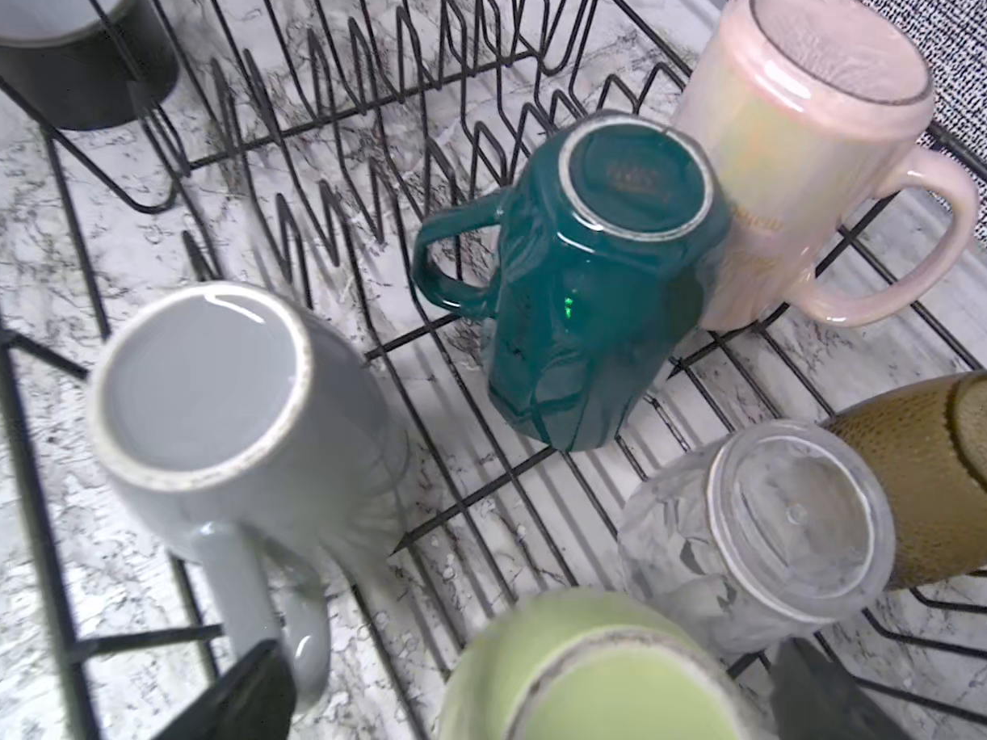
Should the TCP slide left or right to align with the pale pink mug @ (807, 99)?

right

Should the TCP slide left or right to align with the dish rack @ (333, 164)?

left

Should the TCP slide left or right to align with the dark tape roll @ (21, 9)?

left

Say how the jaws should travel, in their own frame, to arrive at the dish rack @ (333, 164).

Left: 12.7 centimeters, then up: 4.4 centimeters, then forward: 29.4 centimeters.

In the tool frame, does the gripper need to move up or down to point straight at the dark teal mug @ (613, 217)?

Up.

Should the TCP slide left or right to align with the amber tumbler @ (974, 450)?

right

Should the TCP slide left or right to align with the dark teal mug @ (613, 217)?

right

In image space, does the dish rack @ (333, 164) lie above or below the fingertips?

Above.

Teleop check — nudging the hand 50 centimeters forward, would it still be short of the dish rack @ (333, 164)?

Nope.

